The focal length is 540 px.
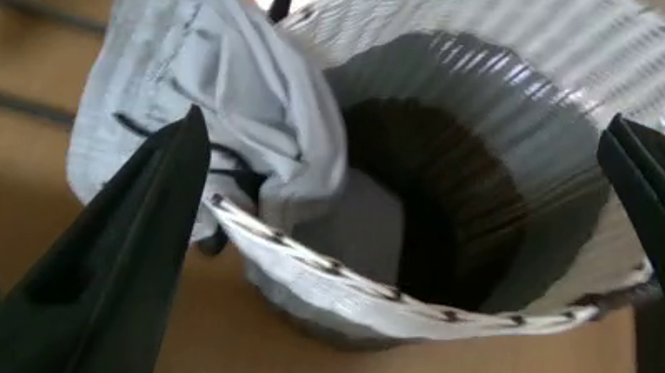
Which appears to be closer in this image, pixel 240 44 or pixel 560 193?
pixel 240 44

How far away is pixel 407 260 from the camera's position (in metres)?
0.810

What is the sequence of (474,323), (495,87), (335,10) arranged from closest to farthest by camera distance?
1. (474,323)
2. (335,10)
3. (495,87)

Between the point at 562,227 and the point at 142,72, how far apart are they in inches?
19.64

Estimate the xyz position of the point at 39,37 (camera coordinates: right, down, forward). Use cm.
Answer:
(-38.4, -19.7, 72.6)

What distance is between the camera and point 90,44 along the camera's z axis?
0.751m

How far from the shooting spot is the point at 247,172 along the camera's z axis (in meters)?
0.381

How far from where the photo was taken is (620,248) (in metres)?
0.467

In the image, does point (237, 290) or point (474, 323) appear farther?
point (237, 290)

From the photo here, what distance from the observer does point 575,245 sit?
56.9 centimetres

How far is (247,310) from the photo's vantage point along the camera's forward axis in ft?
2.370

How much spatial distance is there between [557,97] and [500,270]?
23.9cm

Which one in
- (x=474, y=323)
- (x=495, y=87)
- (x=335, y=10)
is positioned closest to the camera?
(x=474, y=323)

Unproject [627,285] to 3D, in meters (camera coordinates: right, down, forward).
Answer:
(0.203, 0.068, 0.363)

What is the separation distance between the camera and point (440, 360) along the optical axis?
776 millimetres

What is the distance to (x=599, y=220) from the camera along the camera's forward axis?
567 millimetres

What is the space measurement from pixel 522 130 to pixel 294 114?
415 mm

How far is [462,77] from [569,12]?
6.10 inches

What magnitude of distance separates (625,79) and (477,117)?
199 mm

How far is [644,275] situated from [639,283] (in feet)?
0.038

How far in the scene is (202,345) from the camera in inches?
27.43

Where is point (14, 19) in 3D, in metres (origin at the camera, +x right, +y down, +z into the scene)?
(-0.416, -0.220, 0.723)

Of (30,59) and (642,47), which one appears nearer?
(642,47)
